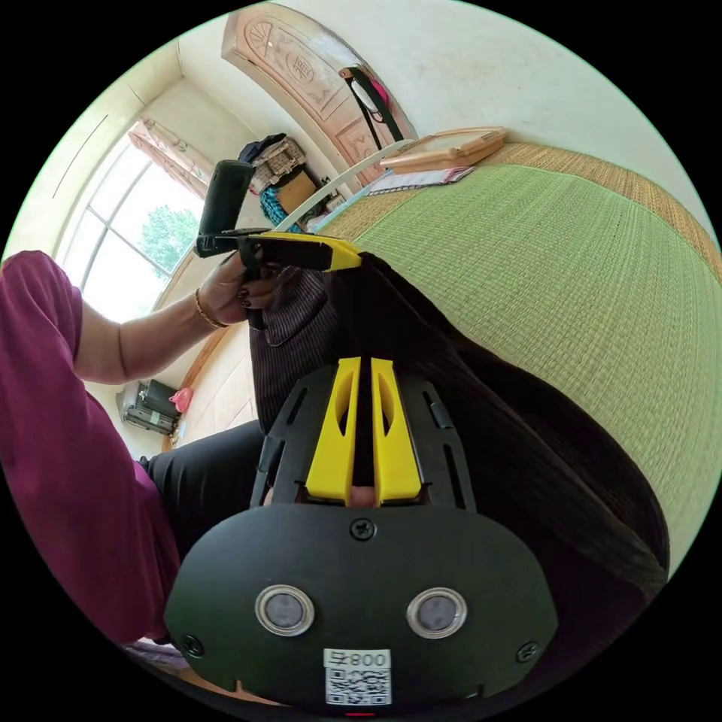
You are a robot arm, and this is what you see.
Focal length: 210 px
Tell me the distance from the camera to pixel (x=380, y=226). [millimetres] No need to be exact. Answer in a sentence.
The camera sees pixel (x=380, y=226) at a depth of 466 millimetres.

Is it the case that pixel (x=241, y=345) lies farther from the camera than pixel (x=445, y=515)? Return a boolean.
true

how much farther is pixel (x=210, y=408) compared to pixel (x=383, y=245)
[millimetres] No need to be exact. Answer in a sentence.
Relative to pixel (x=383, y=245), pixel (x=210, y=408) is further back by 1690 millimetres.

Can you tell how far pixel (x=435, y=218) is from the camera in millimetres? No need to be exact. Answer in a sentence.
The image puts pixel (x=435, y=218) at a depth of 372 millimetres.

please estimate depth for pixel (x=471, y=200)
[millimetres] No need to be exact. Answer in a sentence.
The depth of pixel (x=471, y=200) is 344 millimetres.

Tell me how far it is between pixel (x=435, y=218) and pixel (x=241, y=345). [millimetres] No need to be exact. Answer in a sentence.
Between pixel (x=435, y=218) and pixel (x=241, y=345), the distance is 2560 millimetres.

